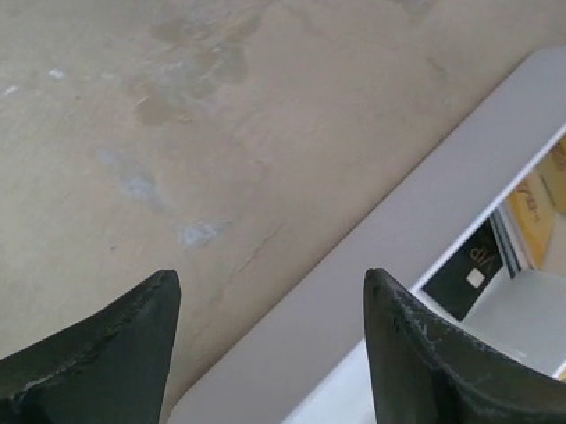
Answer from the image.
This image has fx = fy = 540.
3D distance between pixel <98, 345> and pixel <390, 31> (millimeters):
247
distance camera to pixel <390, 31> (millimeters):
289
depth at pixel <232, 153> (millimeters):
268
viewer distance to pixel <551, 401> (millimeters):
66
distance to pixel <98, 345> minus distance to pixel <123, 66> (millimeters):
-151
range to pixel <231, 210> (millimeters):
272
